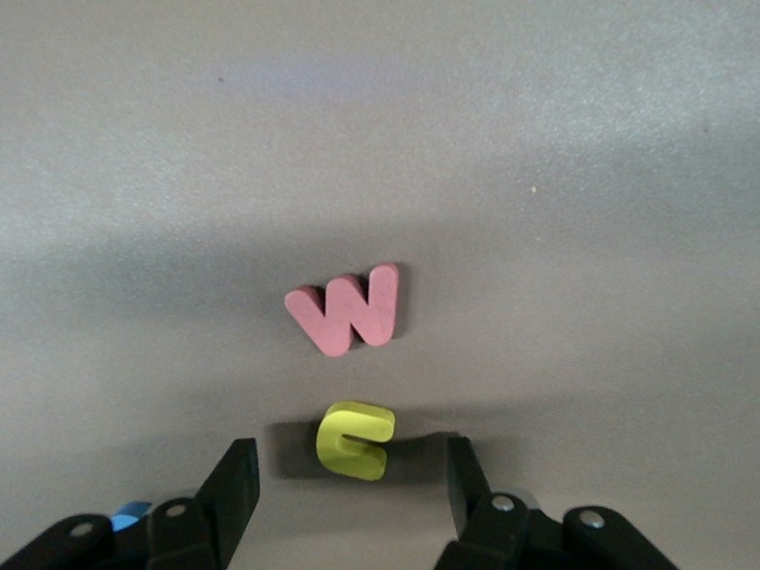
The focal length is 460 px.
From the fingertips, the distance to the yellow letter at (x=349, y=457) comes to 0.011 m.
